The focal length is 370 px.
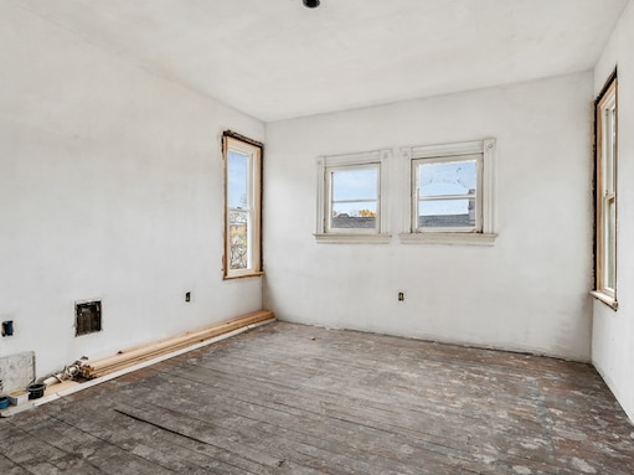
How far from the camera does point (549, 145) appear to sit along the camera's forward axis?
396cm

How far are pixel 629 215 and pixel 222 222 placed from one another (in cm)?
411

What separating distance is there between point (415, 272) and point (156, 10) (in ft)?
12.2

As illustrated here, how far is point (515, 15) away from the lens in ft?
9.46

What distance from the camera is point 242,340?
14.8ft

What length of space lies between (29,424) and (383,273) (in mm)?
3724

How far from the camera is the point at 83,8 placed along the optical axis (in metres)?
2.82

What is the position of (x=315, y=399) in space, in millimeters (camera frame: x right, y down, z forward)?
(-9, 1251, 2879)

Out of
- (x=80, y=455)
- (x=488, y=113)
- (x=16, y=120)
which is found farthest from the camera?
(x=488, y=113)

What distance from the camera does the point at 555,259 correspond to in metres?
3.94

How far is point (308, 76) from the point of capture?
4.04m

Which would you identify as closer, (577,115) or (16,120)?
(16,120)

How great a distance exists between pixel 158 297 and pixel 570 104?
4.80 m

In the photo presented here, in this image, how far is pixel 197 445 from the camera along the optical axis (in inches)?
88.0

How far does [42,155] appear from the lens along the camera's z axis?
3022mm

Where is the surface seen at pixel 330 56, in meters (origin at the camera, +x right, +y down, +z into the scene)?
(0.13, -1.74, 3.58)

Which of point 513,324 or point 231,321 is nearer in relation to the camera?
point 513,324

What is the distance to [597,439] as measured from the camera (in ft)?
7.60

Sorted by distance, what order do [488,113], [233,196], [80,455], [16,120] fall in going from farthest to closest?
[233,196]
[488,113]
[16,120]
[80,455]

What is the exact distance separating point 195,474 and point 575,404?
8.91 ft

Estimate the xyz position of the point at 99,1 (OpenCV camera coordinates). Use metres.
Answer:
(-1.60, -1.74, 2.75)

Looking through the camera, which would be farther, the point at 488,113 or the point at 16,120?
the point at 488,113

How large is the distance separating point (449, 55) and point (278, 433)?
3522 mm
